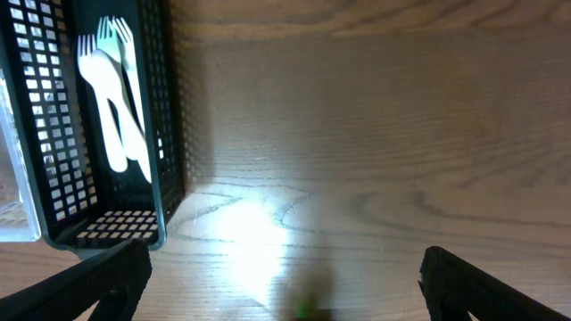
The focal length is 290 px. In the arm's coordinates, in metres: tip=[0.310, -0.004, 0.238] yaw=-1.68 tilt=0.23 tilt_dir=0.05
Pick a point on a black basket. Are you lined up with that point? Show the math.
Black basket: at (100, 206)
Where the gripper would land: (291, 146)
Offset right in the picture ≈ -0.232 m
Offset up in the picture ≈ -0.074 m
Picture right, in the arm's axes = (cos(yaw), sin(yaw)) = (cos(-1.68), sin(-1.68)) = (-0.109, -0.994)
Picture up, in the arm's axes = (-sin(yaw), cos(yaw)) = (0.994, -0.109)
Move = offset right * picture right + offset up * picture up = -0.232 * (-0.109, -0.994) + (-0.074) * (0.994, -0.109) = (-0.048, 0.239) m
New position = tip + move = (0.310, -0.004) + (-0.048, 0.239) = (0.262, 0.235) m
Length of the move = sqrt((-0.048)^2 + 0.239^2) = 0.244 m
Lined up (within 0.02 m)? 0.244 >= 0.02, so no
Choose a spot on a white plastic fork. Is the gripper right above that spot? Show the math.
White plastic fork: at (86, 40)
Where the gripper would land: (291, 146)
Offset right in the picture ≈ -0.228 m
Offset up in the picture ≈ 0.118 m
Picture right, in the arm's axes = (cos(yaw), sin(yaw)) = (cos(-1.68), sin(-1.68)) = (-0.109, -0.994)
Picture up, in the arm's axes = (-sin(yaw), cos(yaw)) = (0.994, -0.109)
Move = offset right * picture right + offset up * picture up = -0.228 * (-0.109, -0.994) + 0.118 * (0.994, -0.109) = (0.142, 0.214) m
New position = tip + move = (0.310, -0.004) + (0.142, 0.214) = (0.452, 0.210) m
Length of the move = sqrt(0.142^2 + 0.214^2) = 0.257 m
Lined up (within 0.02 m)? 0.257 >= 0.02, so no
